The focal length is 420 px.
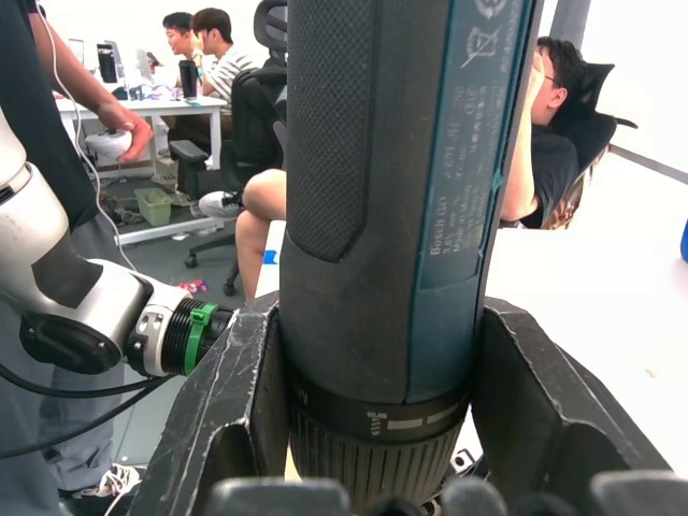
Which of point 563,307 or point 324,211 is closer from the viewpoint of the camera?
point 324,211

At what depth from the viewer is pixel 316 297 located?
6.7 cm

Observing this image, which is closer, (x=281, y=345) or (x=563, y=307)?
(x=281, y=345)

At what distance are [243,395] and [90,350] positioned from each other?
283 mm

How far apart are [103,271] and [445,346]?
312mm

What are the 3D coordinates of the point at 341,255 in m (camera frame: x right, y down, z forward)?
(-0.001, 0.000, 0.063)

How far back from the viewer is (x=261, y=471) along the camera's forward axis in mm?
61

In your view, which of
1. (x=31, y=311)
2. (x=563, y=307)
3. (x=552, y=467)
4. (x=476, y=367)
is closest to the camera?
(x=552, y=467)

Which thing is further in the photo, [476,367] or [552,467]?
[476,367]

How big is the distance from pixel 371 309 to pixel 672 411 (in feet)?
1.428

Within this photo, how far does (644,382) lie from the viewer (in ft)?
1.307

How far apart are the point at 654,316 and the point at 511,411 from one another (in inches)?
22.40

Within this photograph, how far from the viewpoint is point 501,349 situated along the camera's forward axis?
0.233 ft

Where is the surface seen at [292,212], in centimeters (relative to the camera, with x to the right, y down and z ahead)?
(-0.9, -0.7, 6.8)

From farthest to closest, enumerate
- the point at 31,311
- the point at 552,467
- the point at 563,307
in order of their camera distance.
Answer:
the point at 563,307, the point at 31,311, the point at 552,467

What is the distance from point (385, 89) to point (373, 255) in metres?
0.022

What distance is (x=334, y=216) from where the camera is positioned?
0.202 feet

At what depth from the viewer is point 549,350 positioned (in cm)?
6.6

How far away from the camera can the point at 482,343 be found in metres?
0.079

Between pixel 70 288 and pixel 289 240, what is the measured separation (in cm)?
29.3

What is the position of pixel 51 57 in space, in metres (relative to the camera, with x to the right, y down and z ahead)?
(-0.505, -0.335, 0.708)

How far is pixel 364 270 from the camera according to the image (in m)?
0.062

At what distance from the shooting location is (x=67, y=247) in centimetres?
29.7
